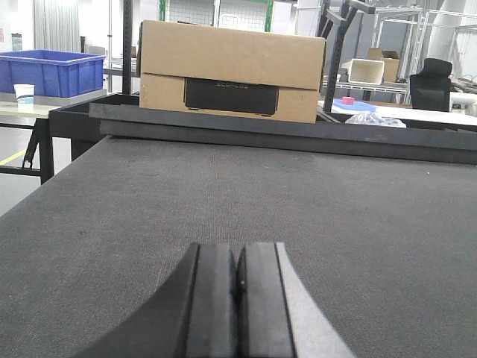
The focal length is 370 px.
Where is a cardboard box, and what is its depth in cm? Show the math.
Pixel: (227, 71)
Edge pixels: (138, 63), (321, 81)
Span in the image = sqrt((321 - 138)**2 + (81 - 63)**2) = 184 px
Physical span ~ 45.9 cm
Depth = focal length * physical span / span in the image = 370 * 45.9 / 184 = 92.3 cm
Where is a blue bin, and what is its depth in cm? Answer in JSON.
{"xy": [50, 72], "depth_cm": 140.9}
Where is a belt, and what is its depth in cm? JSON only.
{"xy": [313, 201], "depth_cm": 62.3}
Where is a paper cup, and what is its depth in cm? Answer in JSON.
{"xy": [24, 93], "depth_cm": 133.5}
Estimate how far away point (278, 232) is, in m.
0.500
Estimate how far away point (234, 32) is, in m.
0.906
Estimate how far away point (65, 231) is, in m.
0.467
